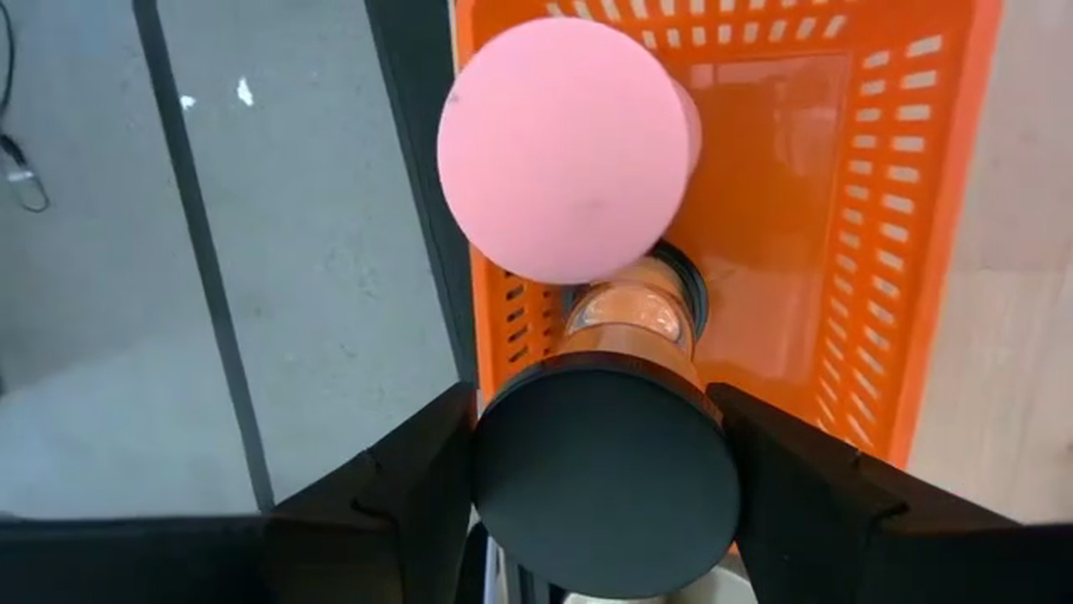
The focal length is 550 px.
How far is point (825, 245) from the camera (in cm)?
16.6
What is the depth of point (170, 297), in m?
1.20
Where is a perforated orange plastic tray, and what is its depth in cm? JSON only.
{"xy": [835, 84], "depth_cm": 15.2}
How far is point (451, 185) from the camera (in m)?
0.08
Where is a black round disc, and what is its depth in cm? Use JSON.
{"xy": [606, 475], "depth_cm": 8.1}
